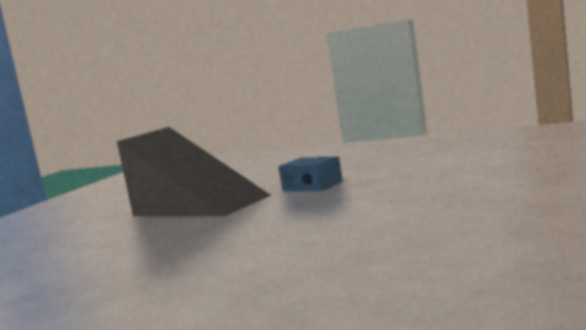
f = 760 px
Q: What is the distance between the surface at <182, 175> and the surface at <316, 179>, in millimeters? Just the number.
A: 179
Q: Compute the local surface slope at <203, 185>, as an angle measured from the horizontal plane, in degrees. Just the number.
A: 33
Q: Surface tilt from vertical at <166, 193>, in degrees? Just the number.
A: 0
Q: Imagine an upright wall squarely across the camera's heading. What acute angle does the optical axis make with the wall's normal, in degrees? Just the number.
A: 9
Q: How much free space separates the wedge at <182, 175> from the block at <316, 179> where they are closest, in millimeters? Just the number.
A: 19
